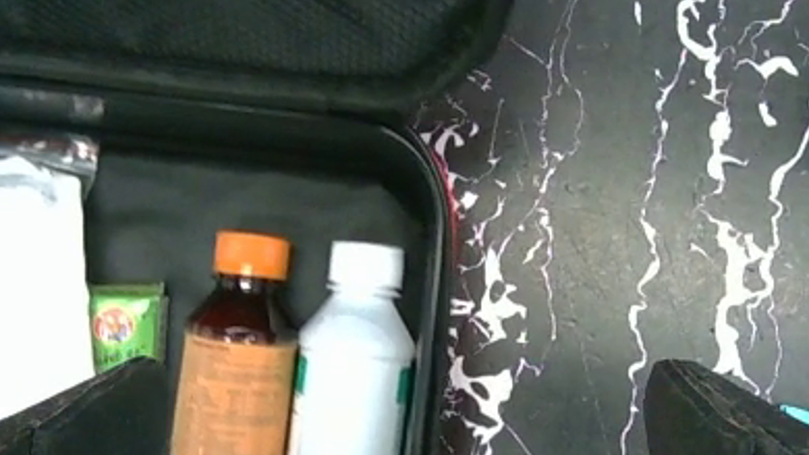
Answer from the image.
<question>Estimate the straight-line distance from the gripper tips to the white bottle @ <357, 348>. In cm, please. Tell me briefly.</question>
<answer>About 16.8 cm straight-line.</answer>
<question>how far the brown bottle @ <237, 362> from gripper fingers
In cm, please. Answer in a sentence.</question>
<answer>I'd put it at 17.2 cm.</answer>
